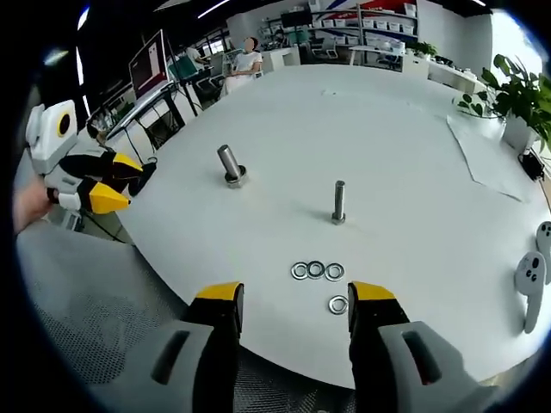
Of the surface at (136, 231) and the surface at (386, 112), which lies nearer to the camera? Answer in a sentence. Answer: Of the surface at (136, 231) and the surface at (386, 112), the shallower in depth is the surface at (136, 231).
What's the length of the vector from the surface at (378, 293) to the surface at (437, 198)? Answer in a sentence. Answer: As the crow flies, the surface at (378, 293) to the surface at (437, 198) is 21.1 cm.
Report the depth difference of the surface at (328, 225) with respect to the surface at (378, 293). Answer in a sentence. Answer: Along the viewing axis, the surface at (328, 225) lies beyond the surface at (378, 293) by 13.1 cm.
